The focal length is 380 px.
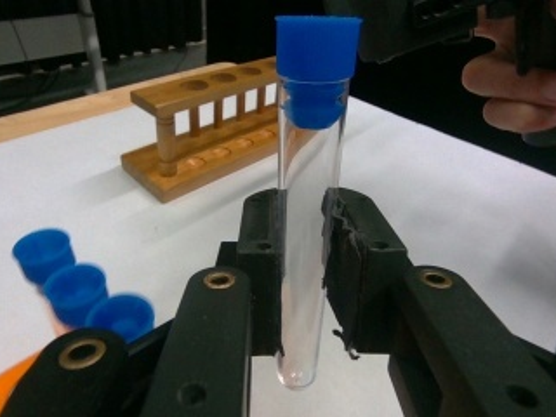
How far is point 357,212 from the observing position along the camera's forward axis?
3.56 inches

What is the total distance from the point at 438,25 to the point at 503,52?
9.2cm

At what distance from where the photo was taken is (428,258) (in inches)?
11.71

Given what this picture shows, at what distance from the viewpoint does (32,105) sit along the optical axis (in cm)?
169.4

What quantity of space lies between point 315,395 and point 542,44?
208mm

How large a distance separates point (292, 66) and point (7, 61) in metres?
1.84

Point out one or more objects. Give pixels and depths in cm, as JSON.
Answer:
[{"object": "blue cap", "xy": [317, 70], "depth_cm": 6.2}]

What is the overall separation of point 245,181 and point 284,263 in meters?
0.27

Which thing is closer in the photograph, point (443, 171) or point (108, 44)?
point (443, 171)

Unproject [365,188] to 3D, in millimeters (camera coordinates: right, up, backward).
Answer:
(83, 19, -360)

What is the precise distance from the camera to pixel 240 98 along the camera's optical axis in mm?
392

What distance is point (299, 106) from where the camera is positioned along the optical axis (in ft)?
0.22

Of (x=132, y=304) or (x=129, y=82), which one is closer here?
(x=132, y=304)

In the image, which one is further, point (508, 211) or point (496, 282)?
point (508, 211)

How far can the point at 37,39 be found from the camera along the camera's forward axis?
1.49 meters

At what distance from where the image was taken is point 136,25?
2186 mm

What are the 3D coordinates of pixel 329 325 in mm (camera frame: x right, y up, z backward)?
(32, -75, -240)

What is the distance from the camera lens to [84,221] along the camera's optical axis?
285 millimetres
